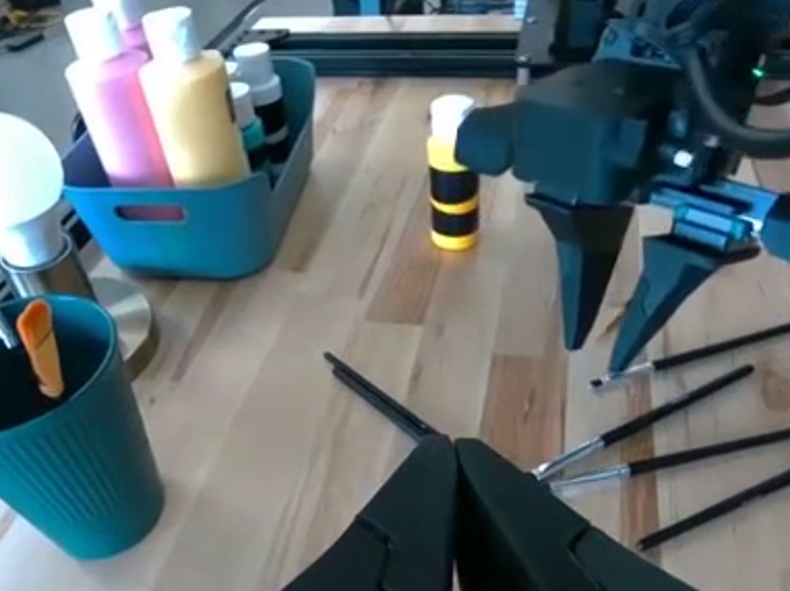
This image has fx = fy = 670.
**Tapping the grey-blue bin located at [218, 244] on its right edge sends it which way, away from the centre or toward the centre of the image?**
Away from the centre.

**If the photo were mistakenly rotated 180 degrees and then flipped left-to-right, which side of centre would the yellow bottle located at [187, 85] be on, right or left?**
Left.

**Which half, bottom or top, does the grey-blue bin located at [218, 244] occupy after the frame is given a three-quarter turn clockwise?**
Bottom.

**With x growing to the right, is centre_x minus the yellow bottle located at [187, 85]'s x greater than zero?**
Yes.

